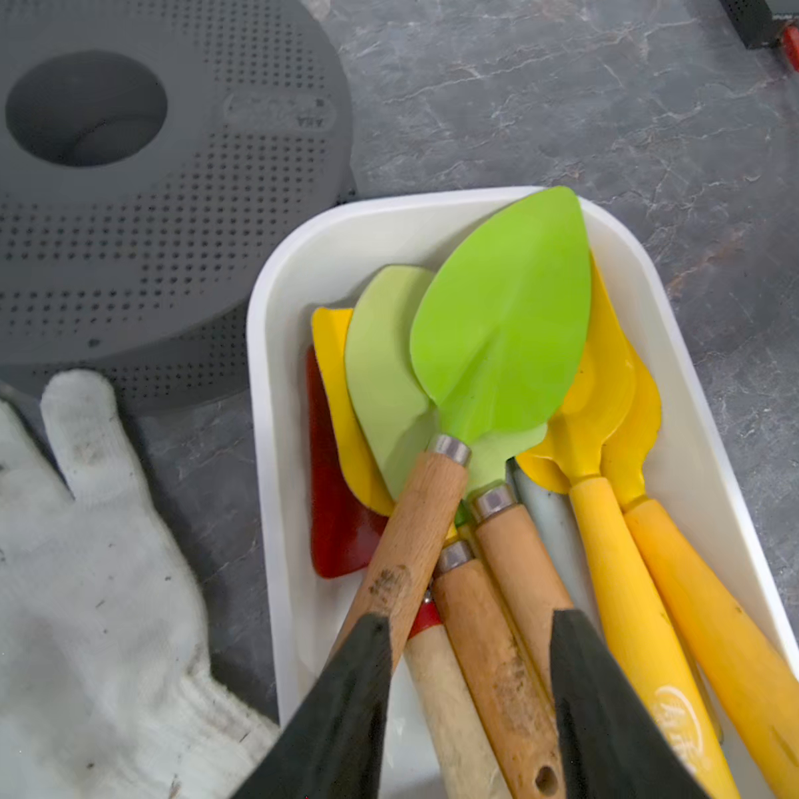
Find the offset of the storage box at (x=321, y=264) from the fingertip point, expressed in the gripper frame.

The move is 55 millimeters to the left, 49 millimeters up and 112 millimeters forward.

